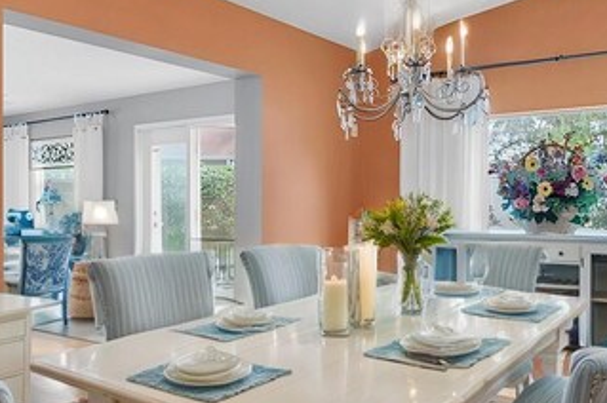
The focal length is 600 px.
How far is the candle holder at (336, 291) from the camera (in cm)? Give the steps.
Opposite edges: (334, 247), (334, 336)
True size ≈ 28.2 cm
Size in pixels = 336 - 247 = 89 px
Distance = focal length · true size / size in pixels = 600 · 28.2 / 89 = 190.1 cm
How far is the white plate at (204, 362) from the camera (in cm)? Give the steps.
Opposite edges: (167, 370), (239, 357)
True size ≈ 17.6 cm
Size in pixels = √((239 - 167)² + (370 - 357)²) = 73 px
Distance = focal length · true size / size in pixels = 600 · 17.6 / 73 = 144.7 cm
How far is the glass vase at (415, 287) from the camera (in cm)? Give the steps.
Opposite edges: (415, 253), (416, 315)
True size ≈ 23.2 cm
Size in pixels = √((416 - 415)² + (315 - 253)²) = 62 px
Distance = focal length · true size / size in pixels = 600 · 23.2 / 62 = 224.5 cm
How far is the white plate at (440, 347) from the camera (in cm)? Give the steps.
Opposite edges: (400, 344), (479, 347)
True size ≈ 21.5 cm
Size in pixels = √((479 - 400)² + (347 - 344)²) = 79 px
Distance = focal length · true size / size in pixels = 600 · 21.5 / 79 = 163.3 cm
